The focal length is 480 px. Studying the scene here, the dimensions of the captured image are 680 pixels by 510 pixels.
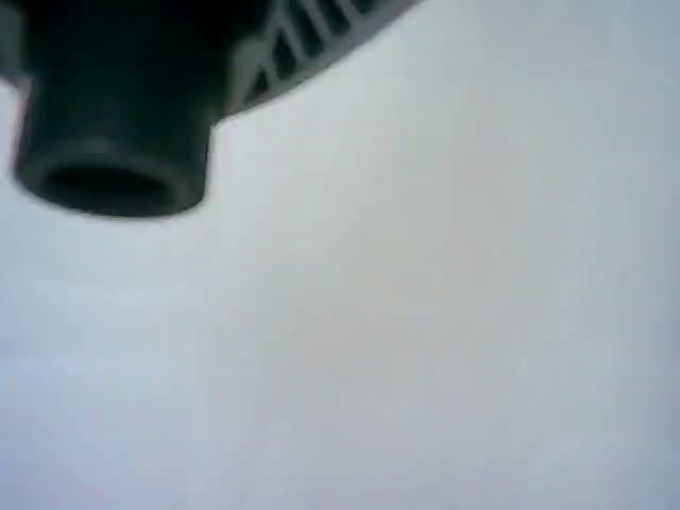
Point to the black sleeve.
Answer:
(112, 145)

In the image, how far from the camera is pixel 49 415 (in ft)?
0.817
